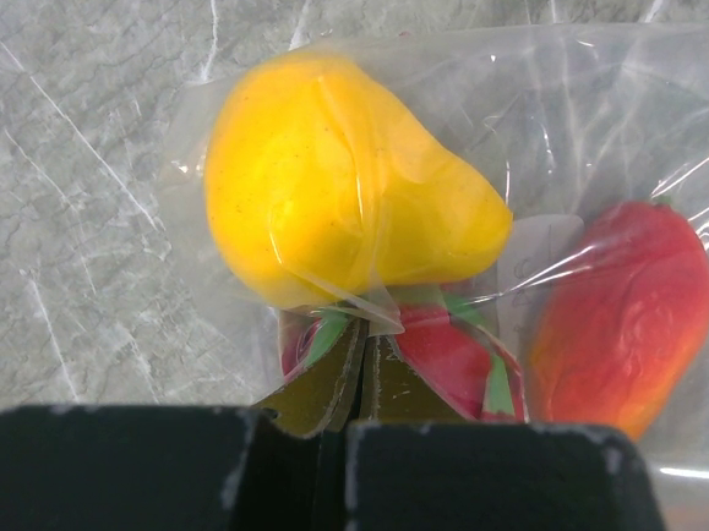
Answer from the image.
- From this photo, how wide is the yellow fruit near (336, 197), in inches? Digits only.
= 2.9
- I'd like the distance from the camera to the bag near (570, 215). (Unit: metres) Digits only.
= 0.200
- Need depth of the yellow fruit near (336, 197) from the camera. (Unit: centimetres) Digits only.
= 11.9
